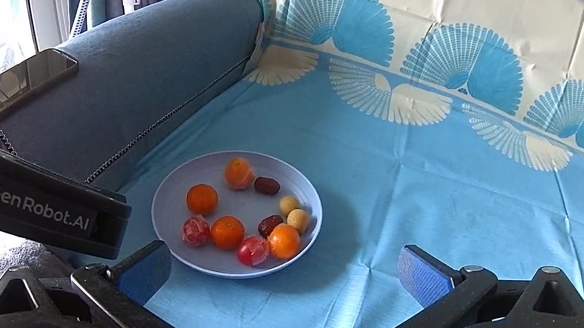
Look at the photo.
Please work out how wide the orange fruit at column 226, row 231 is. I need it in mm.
37 millimeters
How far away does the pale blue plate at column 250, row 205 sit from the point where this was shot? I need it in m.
0.427 meters
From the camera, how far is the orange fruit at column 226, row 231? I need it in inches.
14.4 inches
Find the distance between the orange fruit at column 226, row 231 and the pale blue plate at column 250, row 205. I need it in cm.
6.8 centimeters
